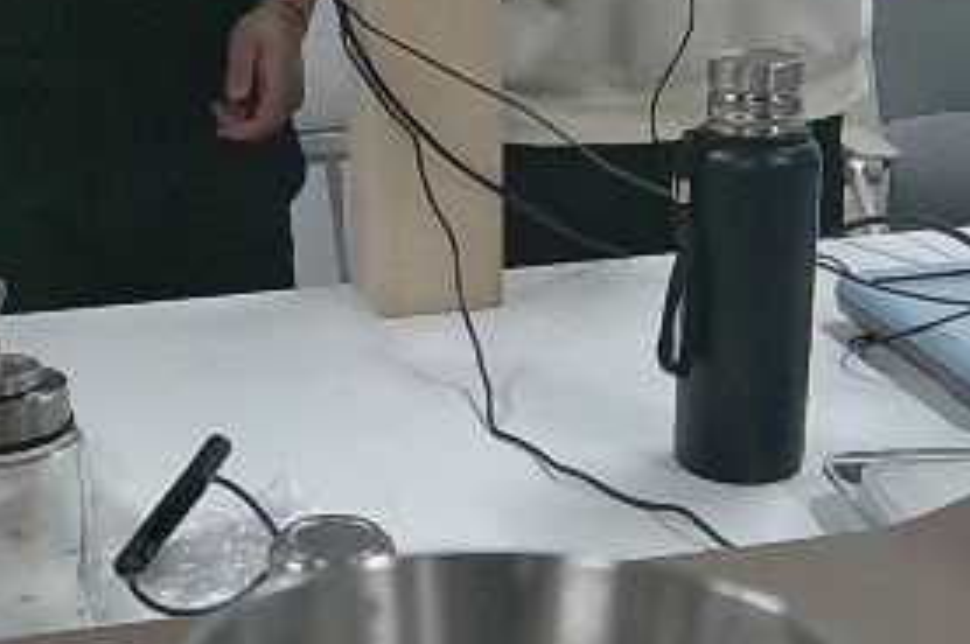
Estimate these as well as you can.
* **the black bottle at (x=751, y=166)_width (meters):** 0.07
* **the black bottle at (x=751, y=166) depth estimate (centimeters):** 82
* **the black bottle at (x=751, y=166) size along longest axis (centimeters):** 23
